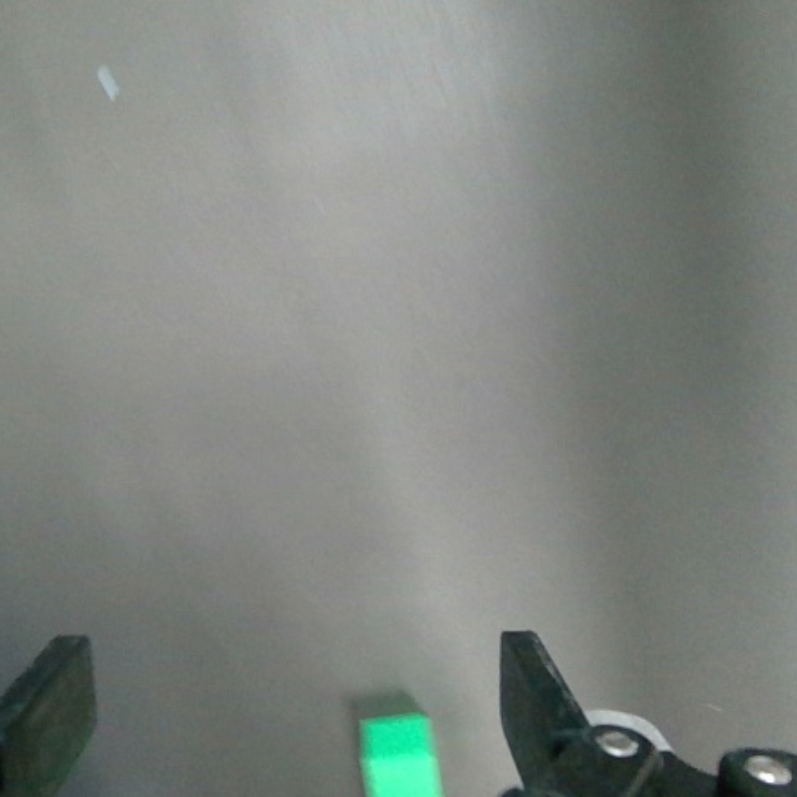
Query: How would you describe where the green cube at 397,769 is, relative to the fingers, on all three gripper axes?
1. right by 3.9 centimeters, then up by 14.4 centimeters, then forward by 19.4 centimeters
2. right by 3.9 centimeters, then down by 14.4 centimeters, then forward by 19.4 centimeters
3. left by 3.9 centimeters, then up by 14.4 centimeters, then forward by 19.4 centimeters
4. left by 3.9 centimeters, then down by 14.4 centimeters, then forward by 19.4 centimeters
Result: 2. right by 3.9 centimeters, then down by 14.4 centimeters, then forward by 19.4 centimeters
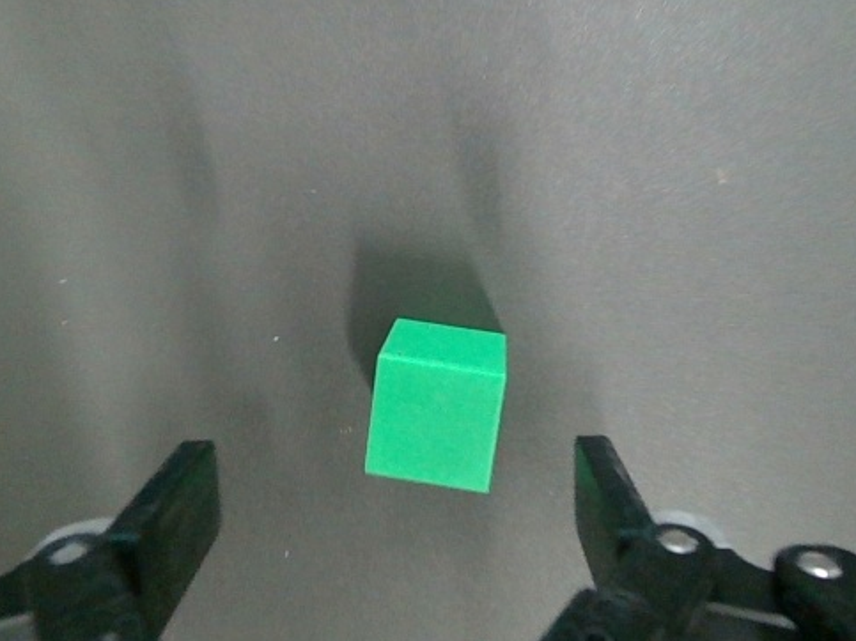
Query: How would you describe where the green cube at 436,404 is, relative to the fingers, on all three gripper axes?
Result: Right by 0.9 centimeters, then up by 1.3 centimeters, then forward by 2.2 centimeters.
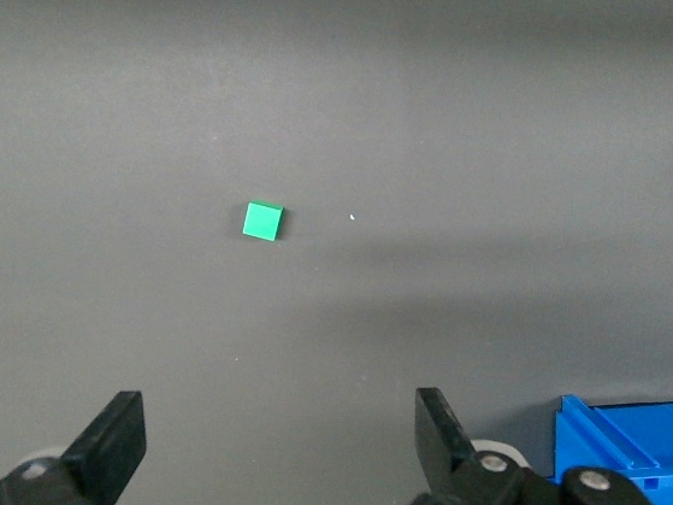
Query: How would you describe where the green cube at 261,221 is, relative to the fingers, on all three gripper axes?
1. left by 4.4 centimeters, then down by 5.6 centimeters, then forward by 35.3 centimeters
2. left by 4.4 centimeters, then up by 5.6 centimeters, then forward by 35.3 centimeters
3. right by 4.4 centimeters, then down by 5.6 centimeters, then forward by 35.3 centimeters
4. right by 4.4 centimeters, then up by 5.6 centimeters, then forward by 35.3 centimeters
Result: 2. left by 4.4 centimeters, then up by 5.6 centimeters, then forward by 35.3 centimeters
